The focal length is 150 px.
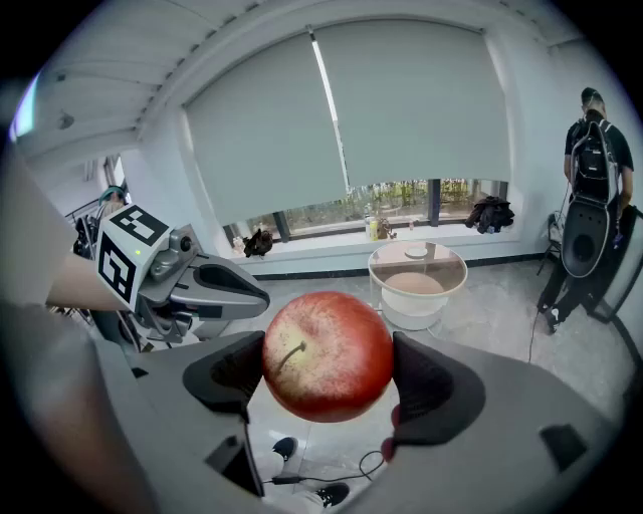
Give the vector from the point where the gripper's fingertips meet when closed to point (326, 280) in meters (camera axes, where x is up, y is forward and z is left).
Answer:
(-0.214, 1.631, -0.034)

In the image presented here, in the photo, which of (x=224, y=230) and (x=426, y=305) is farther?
(x=224, y=230)

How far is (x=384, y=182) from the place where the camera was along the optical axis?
130.1 centimetres

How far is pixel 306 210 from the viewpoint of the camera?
5.804 ft

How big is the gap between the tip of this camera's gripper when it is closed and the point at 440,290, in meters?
0.87

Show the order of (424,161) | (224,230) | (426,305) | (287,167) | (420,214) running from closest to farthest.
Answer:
(426,305), (424,161), (287,167), (420,214), (224,230)

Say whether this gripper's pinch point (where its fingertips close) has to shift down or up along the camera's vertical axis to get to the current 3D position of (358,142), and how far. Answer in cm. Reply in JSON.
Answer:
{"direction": "up", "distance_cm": 109.8}

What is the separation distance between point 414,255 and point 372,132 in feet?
3.70

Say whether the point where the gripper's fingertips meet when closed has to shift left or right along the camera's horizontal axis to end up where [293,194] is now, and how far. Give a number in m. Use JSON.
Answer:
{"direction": "left", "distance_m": 0.310}

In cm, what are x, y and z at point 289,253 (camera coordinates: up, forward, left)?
(4.5, 166.5, 37.7)

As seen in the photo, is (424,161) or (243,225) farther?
(243,225)

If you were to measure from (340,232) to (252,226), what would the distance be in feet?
4.13

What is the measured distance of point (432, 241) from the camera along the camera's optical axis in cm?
127.4

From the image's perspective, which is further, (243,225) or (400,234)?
(243,225)

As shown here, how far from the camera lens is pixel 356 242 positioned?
149.4 cm

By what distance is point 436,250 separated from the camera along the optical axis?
38.56 inches

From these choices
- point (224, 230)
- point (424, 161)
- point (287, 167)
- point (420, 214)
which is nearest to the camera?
point (424, 161)

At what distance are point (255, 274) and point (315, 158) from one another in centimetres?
160.3

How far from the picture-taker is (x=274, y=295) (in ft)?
5.55

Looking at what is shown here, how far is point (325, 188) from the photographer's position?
1.44 m

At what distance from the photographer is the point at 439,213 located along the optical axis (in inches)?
57.95

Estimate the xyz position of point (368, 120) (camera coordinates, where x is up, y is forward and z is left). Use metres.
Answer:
(1.205, 1.041, -0.392)

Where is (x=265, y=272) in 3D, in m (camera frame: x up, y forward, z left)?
(-0.196, 1.902, 0.755)

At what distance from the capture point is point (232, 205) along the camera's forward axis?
5.679 feet

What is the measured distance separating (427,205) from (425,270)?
1036 millimetres

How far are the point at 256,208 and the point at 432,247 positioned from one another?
184.4 centimetres

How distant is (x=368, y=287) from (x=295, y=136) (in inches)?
65.96
